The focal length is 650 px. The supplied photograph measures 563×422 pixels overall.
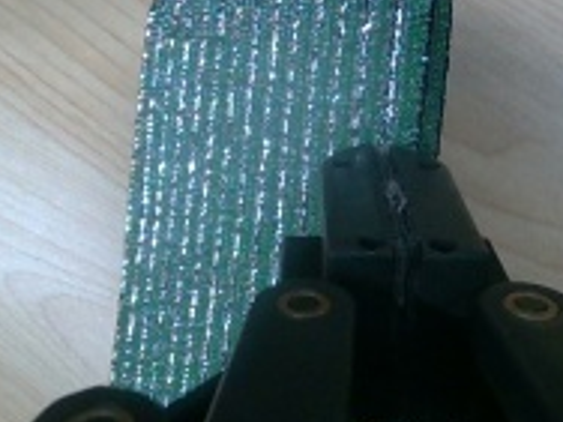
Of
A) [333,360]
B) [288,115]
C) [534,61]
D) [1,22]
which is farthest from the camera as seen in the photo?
[1,22]

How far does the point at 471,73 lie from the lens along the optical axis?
0.673 feet

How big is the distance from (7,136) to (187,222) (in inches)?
3.52

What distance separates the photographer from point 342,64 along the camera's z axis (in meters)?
0.13

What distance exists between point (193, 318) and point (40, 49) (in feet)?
0.38

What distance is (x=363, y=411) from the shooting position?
0.272 ft

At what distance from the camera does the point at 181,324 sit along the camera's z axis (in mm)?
172

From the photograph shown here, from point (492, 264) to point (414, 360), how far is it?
0.01 m

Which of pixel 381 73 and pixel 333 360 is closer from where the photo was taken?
pixel 333 360

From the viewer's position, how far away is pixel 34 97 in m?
0.22

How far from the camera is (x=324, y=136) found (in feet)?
0.45

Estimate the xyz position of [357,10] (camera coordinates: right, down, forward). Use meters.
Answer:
(0.016, -0.041, 0.130)

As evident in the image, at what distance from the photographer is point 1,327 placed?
22.2 centimetres

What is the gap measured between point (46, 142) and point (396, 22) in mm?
143

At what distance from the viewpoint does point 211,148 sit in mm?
167

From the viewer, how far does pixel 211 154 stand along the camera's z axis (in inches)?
6.58

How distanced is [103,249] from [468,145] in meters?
0.12

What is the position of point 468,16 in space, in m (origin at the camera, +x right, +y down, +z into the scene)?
(0.061, -0.063, 0.206)

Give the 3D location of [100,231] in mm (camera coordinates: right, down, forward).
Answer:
(-59, 7, 219)

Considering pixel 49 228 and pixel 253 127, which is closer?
pixel 253 127

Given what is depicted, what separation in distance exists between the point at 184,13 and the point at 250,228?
0.209 ft

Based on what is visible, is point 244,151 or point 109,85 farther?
point 109,85

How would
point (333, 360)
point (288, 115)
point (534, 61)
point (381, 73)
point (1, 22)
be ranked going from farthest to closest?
point (1, 22), point (534, 61), point (288, 115), point (381, 73), point (333, 360)
